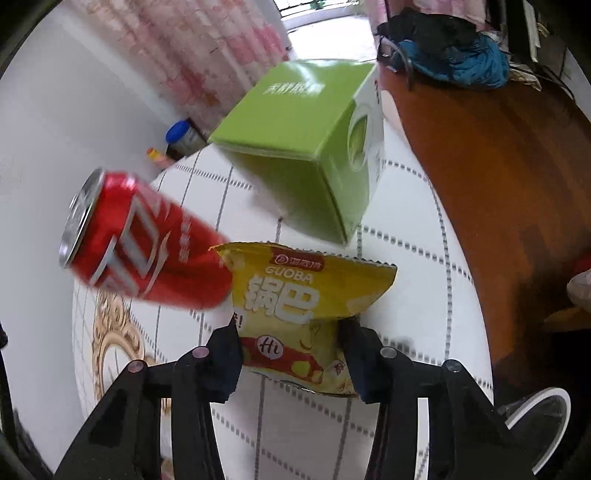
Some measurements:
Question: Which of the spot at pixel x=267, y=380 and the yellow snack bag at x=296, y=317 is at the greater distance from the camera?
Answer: the spot at pixel x=267, y=380

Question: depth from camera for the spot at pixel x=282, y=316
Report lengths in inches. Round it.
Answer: 3in

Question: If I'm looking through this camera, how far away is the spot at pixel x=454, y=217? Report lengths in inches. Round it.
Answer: 20in

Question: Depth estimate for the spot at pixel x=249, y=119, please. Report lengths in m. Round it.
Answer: 0.08m

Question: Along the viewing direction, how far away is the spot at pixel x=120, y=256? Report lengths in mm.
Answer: 76mm

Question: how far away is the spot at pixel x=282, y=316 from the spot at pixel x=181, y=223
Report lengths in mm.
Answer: 71mm

